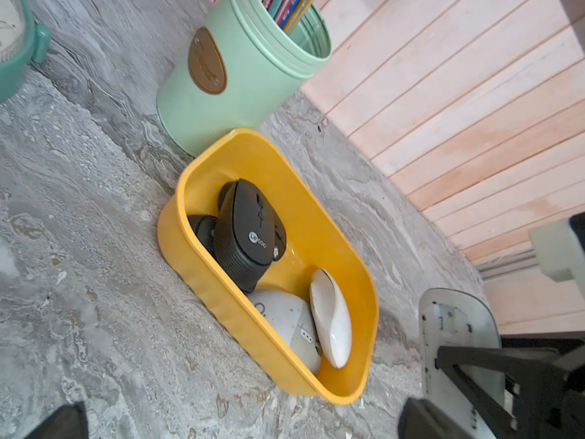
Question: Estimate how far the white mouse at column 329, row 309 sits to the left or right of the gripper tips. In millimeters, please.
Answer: right: 82 millimeters

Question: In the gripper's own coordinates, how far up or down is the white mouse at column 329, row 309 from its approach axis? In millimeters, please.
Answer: down: 124 millimeters

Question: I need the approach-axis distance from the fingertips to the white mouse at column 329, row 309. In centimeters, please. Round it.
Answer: 19 centimeters

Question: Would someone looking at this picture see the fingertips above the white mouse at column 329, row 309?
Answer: no

